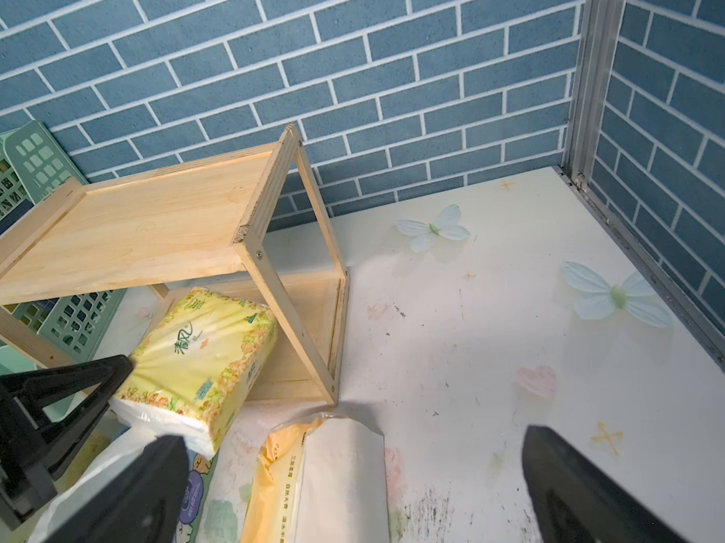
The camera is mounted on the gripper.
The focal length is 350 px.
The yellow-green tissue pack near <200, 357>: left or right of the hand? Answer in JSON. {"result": "left"}
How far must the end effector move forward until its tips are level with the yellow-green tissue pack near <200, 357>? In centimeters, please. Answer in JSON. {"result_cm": 16.2}
